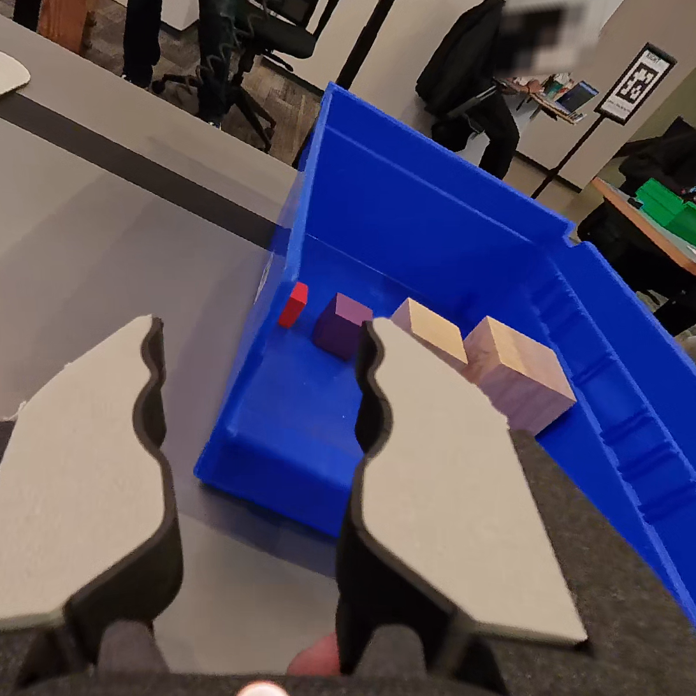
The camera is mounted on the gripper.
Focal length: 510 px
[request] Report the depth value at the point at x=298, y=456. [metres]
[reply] 0.174 metres
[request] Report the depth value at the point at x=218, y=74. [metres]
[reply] 2.125 metres
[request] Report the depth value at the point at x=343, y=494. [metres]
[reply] 0.180 metres
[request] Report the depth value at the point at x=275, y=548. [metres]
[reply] 0.194 metres
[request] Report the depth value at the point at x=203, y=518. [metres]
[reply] 0.185 metres
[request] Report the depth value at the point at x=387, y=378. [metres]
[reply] 0.105 metres
